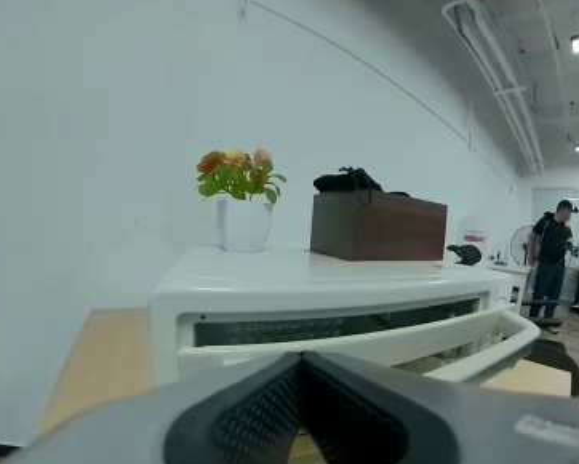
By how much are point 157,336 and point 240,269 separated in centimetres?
8.8

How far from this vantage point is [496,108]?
296.1 cm

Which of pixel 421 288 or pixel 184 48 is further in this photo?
pixel 184 48

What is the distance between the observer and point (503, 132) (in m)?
3.104

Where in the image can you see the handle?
(480, 360)

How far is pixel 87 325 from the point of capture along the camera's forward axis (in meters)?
0.549

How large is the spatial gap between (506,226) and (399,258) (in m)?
4.622

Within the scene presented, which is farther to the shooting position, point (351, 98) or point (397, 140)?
point (397, 140)

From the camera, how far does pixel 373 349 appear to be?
143mm

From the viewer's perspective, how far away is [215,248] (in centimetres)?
33.8

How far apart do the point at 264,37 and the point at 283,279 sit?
1259 millimetres

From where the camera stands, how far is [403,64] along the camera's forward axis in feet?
5.162

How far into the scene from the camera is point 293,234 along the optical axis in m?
1.118

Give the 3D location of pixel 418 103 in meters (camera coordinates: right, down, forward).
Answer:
(1.025, -1.042, 1.669)

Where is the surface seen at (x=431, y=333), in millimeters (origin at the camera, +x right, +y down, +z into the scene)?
(106, 76, 157)

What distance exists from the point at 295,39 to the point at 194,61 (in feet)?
1.854

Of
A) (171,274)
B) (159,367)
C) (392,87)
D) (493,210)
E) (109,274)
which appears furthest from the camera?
(493,210)

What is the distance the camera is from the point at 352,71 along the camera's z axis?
1.283m
